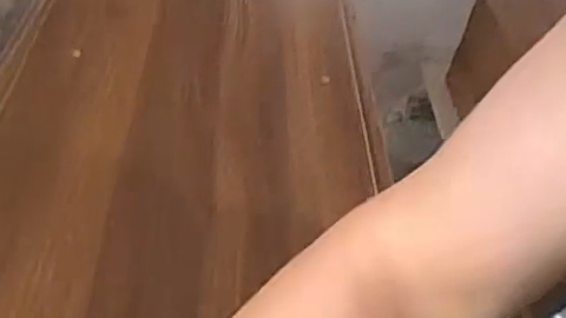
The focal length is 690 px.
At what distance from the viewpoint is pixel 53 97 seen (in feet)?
2.16

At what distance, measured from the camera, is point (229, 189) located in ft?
1.86

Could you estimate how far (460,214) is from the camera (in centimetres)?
30.5

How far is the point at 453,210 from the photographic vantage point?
12.18 inches

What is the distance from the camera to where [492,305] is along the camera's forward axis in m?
0.34

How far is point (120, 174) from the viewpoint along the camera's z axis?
1.868ft

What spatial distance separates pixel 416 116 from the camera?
199.8cm

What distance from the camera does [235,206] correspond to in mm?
567
